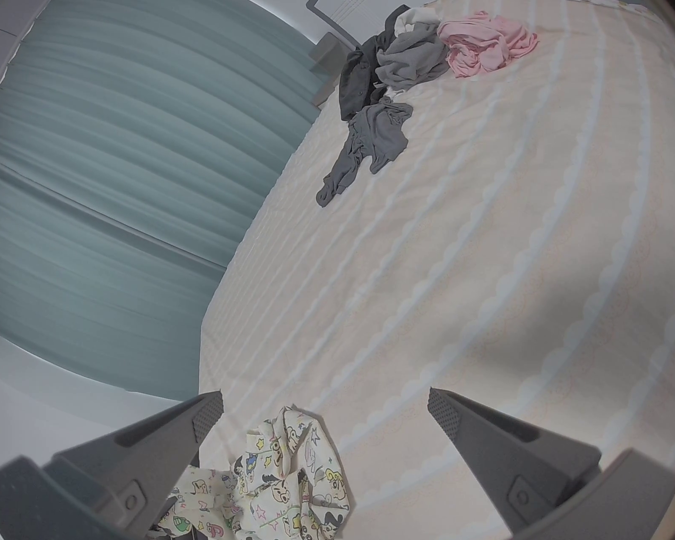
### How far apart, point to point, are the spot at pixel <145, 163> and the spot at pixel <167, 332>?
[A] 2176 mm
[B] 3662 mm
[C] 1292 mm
[C] 1292 mm

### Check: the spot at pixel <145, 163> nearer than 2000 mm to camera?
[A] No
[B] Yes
[B] Yes

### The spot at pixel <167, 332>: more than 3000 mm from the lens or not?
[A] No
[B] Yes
[A] No

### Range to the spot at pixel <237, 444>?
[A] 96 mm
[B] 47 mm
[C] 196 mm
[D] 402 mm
[D] 402 mm

